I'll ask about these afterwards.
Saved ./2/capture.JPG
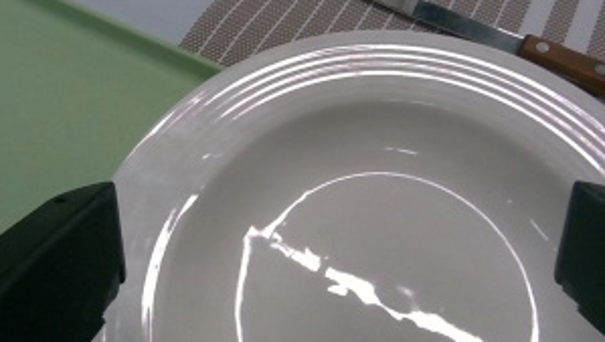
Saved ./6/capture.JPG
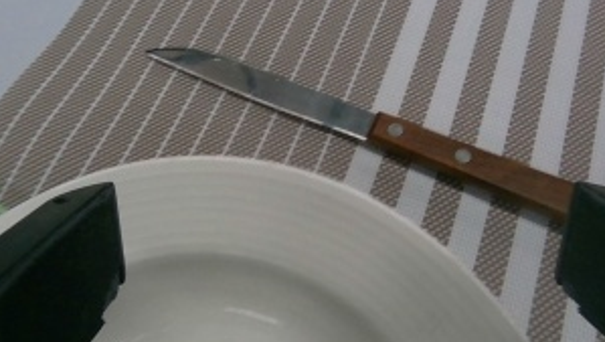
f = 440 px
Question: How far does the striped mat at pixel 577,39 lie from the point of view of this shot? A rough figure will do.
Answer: 20 centimeters

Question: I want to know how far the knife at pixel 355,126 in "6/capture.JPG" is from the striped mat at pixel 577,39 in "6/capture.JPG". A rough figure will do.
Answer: 12 centimeters

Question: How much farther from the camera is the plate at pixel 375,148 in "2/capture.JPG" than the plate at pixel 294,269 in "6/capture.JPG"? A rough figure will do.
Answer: 5 centimeters

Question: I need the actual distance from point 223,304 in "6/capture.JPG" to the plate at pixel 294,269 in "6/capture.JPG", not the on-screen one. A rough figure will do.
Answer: 3 centimeters

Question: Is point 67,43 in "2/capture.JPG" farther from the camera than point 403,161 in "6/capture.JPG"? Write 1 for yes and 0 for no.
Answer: 1

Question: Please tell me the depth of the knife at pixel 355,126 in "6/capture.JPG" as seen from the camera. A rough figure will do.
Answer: 18 centimeters

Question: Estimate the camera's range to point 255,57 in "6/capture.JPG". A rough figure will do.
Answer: 20 centimeters

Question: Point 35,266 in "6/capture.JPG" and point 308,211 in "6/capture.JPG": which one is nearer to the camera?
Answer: point 35,266 in "6/capture.JPG"

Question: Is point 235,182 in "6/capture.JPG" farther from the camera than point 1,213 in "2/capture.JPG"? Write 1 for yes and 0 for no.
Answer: 0

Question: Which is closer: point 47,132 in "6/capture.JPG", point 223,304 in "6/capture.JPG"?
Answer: point 223,304 in "6/capture.JPG"

